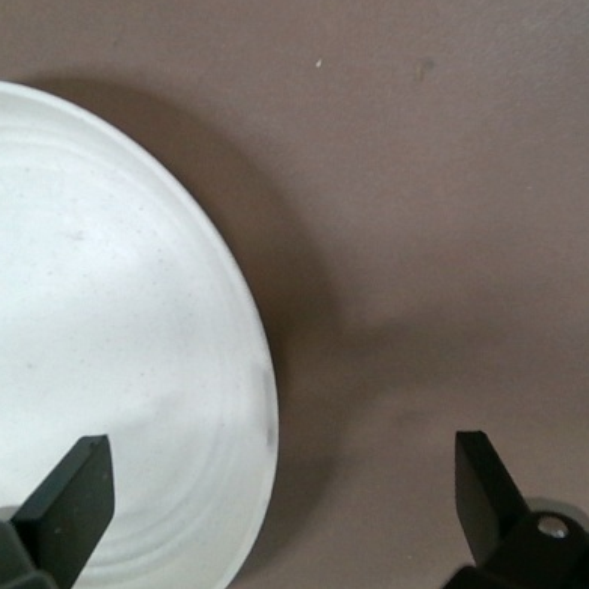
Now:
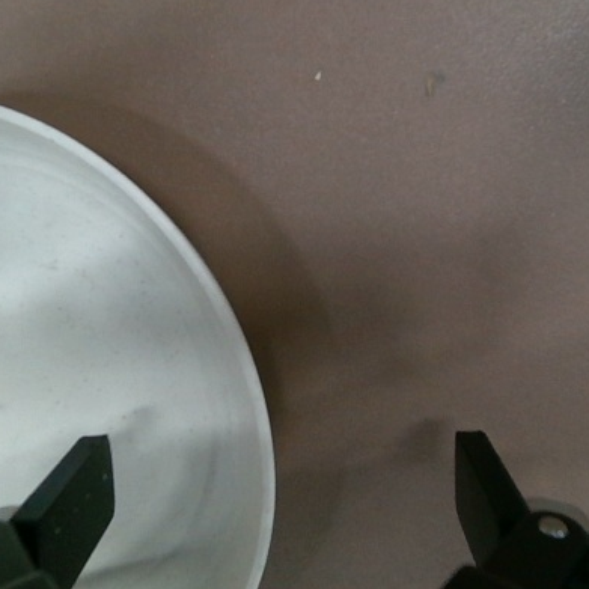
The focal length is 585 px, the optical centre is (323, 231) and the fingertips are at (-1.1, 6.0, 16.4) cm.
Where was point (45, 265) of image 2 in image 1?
[72, 236]
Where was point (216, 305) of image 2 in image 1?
[231, 280]
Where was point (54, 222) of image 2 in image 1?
[80, 196]
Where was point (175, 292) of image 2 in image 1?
[191, 263]
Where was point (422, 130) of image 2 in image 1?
[412, 111]
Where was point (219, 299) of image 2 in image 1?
[234, 274]
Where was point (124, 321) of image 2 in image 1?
[143, 287]
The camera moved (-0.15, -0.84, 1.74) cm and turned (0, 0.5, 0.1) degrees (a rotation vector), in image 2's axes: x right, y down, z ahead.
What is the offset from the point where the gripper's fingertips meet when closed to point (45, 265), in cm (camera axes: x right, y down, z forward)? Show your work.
Same point in image 1: (72, 236)
Lens distortion: small
Corrected for the turn = (72, 236) rotated by (0, -0.5, -0.1) degrees = (66, 236)
Parallax in y = 236 − 265 = -29 px
Pixels from centre = 236 − 231 = 5 px
Depth = (focal length × move down − pixels from centre × move ahead) / parallax = (585 × (-0.84) − 5 × 1.74) / (-29) = (-491.4 − 8.7) / (-29) = -500.1 / (-29) = 17.2 cm
Right of the camera = (x − centre x) × depth / focal length = (45 − 323) × 17.2 / 585 = -8.2 cm
Down from the camera = (y − centre y) × depth / focal length = (265 − 231) × 17.2 / 585 = 1.0 cm
From the fingertips = (right, down, depth) − fingertips = (-8.2, 1.0, 17.2) − (-1.1, 6.0, 16.4) = (-7.1, -5.0, 0.8) cm
Between the fingers? no
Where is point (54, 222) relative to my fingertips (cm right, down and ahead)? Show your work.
Same point in image 1: (80, 196)
Lens distortion: small
Corrected for the turn = (80, 196) rotated by (0, -0.5, -0.1) degrees = (74, 196)
Parallax in y = 196 − 222 = -26 px
Pixels from centre = 196 − 231 = -35 px
Depth = (focal length × move down − pixels from centre × move ahead) / parallax = (585 × (-0.84) − (-35) × 1.74) / (-26) = (-491.4 − (-60.9)) / (-26) = -430.5 / (-26) = 16.6 cm
Right of the camera = (x − centre x) × depth / focal length = (54 − 323) × 16.6 / 585 = -7.6 cm
Down from the camera = (y − centre y) × depth / focal length = (222 − 231) × 16.6 / 585 = -0.3 cm
From the fingertips = (right, down, depth) − fingertips = (-7.6, -0.3, 16.6) − (-1.1, 6.0, 16.4) = (-6.5, -6.3, 0.2) cm
Between the fingers? no
